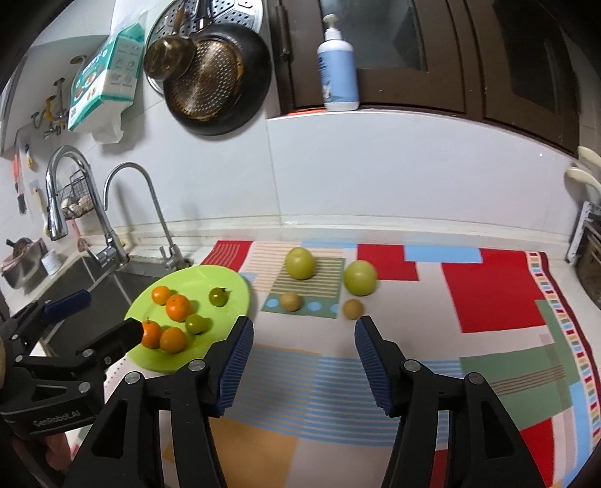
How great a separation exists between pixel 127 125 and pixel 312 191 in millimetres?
504

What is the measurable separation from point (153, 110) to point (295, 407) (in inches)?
23.32

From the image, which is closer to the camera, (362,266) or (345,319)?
(345,319)

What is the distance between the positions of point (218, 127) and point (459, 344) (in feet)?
1.62

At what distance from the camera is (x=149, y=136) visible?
389 mm

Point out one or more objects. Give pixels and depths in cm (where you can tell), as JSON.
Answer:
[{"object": "patterned mat", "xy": [488, 300], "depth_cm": 26.3}, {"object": "worktop", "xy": [400, 338]}]

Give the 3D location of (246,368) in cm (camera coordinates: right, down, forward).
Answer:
(-6.6, 12.7, 23.9)

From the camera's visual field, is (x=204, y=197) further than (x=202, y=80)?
Yes

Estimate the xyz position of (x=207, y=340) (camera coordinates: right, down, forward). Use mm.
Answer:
(-123, 105, 266)

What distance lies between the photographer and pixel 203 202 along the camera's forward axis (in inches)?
18.22

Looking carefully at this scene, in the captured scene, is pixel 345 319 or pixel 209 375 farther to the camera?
pixel 345 319

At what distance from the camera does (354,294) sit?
1.043 feet

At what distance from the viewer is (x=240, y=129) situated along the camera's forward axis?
14.05 inches

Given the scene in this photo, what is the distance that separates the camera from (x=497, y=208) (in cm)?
31.8

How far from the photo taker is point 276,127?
13.58 inches

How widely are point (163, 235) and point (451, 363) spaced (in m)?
0.65

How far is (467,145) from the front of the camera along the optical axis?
27.9 cm

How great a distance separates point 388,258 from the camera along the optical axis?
37.5 centimetres
